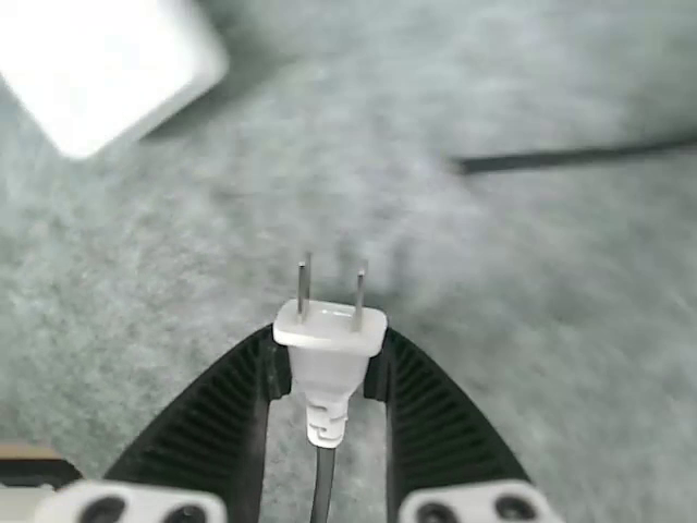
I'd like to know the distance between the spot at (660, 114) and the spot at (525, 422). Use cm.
8.9 cm
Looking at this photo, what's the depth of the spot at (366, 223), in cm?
11.7 cm
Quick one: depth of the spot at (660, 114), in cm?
10.4 cm
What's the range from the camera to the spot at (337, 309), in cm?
11.3 cm
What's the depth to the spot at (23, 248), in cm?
12.1 cm
